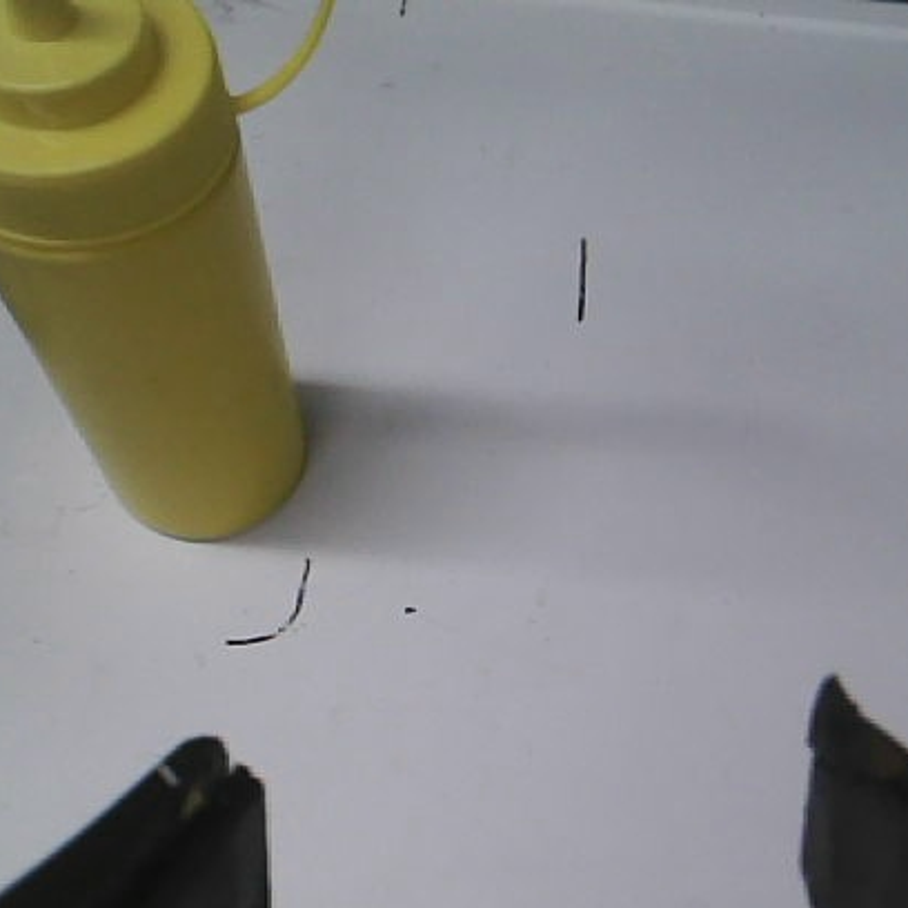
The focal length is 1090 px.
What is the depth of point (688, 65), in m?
0.468
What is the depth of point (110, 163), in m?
0.211
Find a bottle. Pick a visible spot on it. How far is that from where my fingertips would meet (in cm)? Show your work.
Where the fingertips would meet: pixel (535, 809), depth: about 11.7 cm
Bottle: pixel (76, 121), depth: about 21.1 cm
Ahead = object depth - fingertip depth = 21.1 - 11.7 = 9.4 cm
Right of the fingertips: about -8.5 cm
Down from the fingertips: about -10.6 cm
Straight-line distance = sqrt(ahead^2 + right^2 + down^2) = sqrt(9.4^2 + (-8.5)^2 + (-10.6)^2) = 16.5 cm
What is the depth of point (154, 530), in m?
0.355
